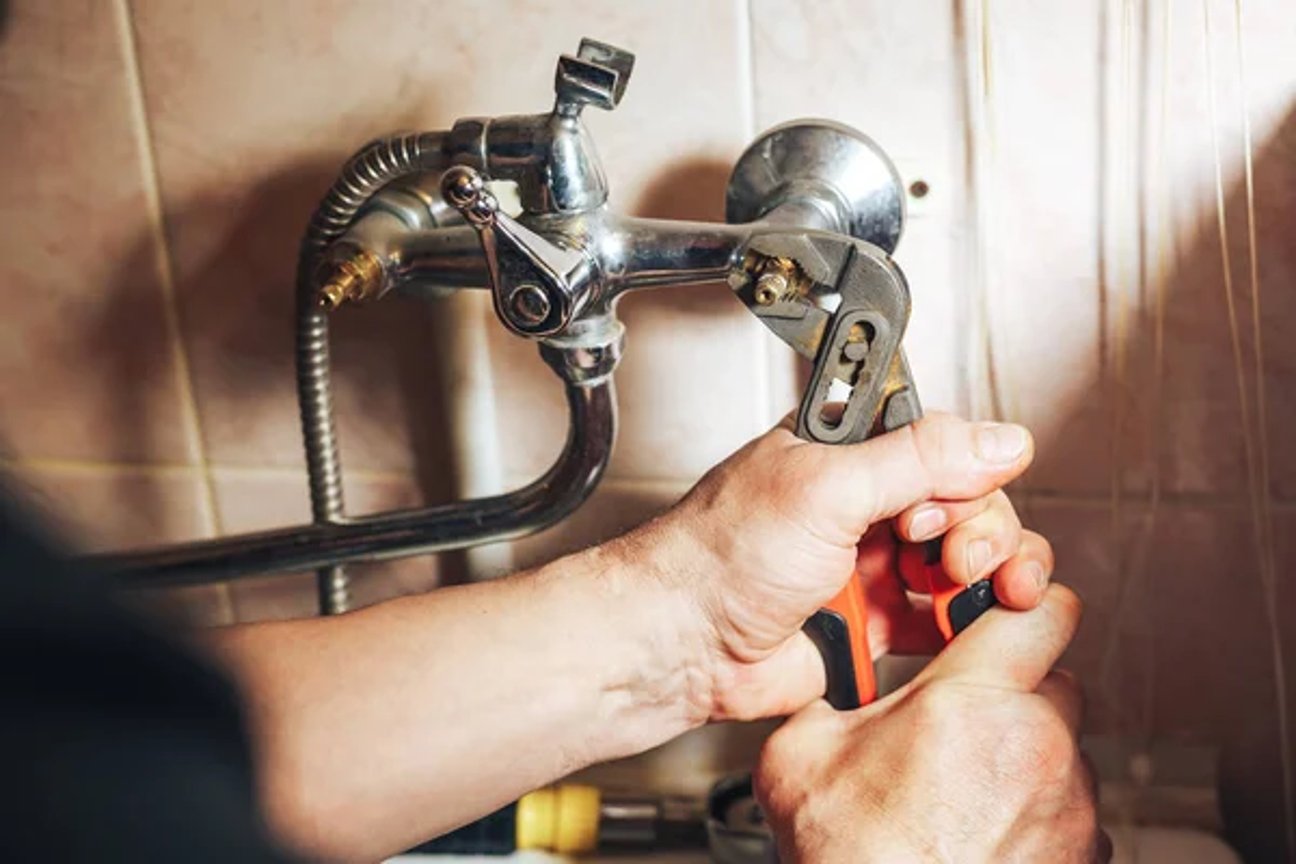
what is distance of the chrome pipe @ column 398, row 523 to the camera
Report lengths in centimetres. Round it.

Around 76cm

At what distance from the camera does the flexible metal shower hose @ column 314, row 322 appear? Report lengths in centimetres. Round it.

Around 75cm

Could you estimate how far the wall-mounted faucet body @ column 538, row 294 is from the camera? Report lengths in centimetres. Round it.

Around 65cm

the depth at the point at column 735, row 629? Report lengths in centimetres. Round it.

Around 71cm

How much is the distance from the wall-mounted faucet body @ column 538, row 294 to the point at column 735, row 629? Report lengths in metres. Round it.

Around 0.15m

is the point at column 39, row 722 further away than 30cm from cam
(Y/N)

Y

